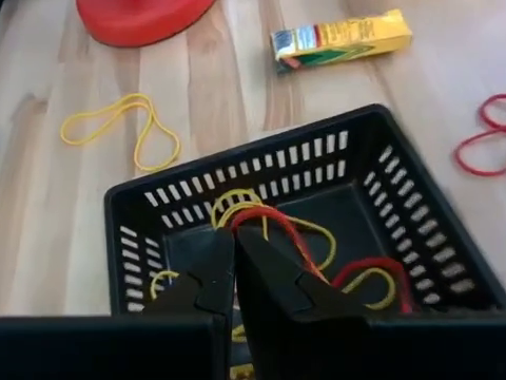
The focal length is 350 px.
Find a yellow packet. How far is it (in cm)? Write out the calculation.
Location: (320, 43)
Opposite edges: (274, 52), (408, 28)
Apparent span = sqrt((408 - 274)**2 + (52 - 28)**2) = 136 px
Real span ~ 9.3 cm
Distance from the camera = focal length * real span / apparent span = 350 * 9.3 / 136 = 23.9 cm
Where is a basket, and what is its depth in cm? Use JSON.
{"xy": [337, 170], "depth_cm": 20.4}
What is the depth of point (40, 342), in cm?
3.4
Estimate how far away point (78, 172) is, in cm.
27.1
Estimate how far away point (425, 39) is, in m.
0.250
